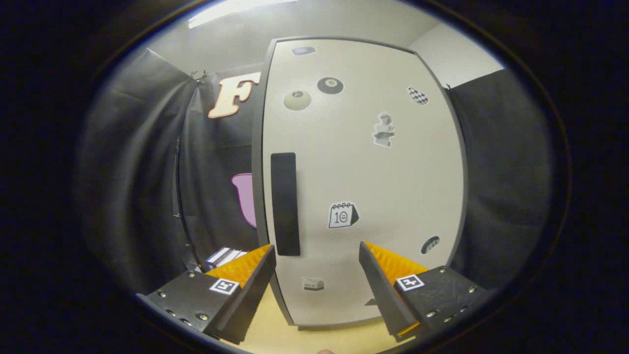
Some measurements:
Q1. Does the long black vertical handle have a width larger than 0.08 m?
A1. no

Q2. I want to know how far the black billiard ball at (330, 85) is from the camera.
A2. 0.211 m

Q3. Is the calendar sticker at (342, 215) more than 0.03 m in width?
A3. yes

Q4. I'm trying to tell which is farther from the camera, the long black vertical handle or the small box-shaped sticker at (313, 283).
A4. the small box-shaped sticker

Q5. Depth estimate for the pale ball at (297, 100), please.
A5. 0.210 m

